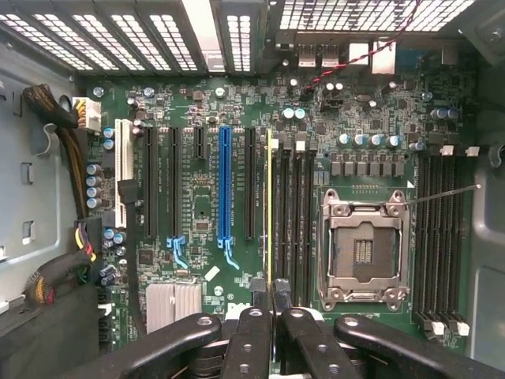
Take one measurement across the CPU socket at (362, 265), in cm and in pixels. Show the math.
True span: about 8.3 cm
Edge pixels: (362, 301), (364, 202)
Apparent span = sqrt((364 - 362)^2 + (301 - 202)^2) = 99 px
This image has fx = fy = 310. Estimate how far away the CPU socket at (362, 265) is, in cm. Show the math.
Distance from the camera = focal length * true span / apparent span = 310 * 8.3 / 99 = 26.0 cm
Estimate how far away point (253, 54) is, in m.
0.210
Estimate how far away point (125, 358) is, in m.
0.079
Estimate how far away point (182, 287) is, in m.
0.259
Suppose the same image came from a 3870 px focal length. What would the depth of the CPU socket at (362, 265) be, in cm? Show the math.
Distance from the camera = focal length * true span / apparent span = 3870 * 8.3 / 99 = 324.5 cm
